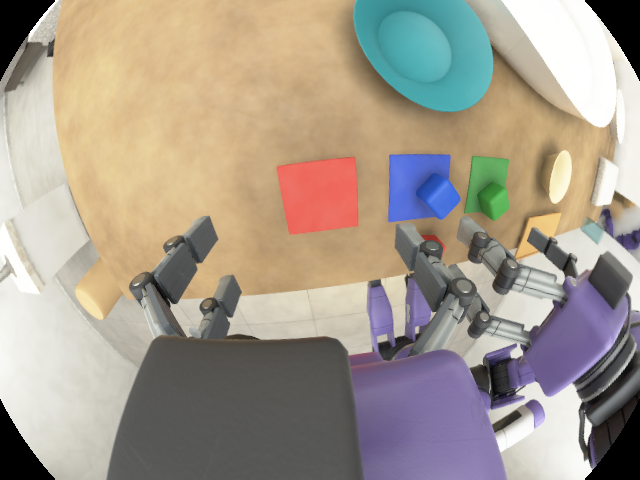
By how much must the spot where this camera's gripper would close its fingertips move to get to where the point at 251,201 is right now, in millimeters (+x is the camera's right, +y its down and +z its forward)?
(-92, -62, 149)

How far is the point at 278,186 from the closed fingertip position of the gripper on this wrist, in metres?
0.170

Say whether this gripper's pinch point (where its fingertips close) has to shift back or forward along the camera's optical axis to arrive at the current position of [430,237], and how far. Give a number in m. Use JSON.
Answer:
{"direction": "forward", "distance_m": 0.189}

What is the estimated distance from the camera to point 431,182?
284 millimetres

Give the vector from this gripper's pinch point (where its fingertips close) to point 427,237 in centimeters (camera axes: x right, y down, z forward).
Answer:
(19.6, -1.0, 18.9)

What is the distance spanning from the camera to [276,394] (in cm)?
1.8

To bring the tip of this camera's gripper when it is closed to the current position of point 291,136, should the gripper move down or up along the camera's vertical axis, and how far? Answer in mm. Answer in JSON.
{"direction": "up", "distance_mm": 142}

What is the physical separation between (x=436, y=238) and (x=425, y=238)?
0.024 meters

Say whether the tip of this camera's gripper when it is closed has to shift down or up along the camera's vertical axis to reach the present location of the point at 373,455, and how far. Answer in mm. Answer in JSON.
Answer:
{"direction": "down", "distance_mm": 31}

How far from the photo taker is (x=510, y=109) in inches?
9.09

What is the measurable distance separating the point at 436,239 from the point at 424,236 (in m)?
0.023

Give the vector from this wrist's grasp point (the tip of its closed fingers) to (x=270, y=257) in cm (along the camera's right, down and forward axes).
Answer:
(-7.5, 2.4, 20.3)

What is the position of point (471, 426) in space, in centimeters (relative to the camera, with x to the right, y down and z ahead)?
(2.8, 3.4, 2.1)

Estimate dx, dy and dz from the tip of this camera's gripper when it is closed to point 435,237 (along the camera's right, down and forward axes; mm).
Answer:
(213, -10, 190)

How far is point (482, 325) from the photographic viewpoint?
125mm

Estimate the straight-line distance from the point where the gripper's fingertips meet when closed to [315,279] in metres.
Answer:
0.245

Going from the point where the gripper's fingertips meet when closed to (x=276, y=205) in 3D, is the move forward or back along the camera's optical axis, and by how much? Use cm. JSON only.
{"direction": "forward", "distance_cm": 15.6}

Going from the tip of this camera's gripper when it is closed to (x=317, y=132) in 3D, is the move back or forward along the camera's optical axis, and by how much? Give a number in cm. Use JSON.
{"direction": "forward", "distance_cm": 10.6}

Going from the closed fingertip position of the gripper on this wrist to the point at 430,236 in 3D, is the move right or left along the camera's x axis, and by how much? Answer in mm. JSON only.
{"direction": "right", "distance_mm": 204}
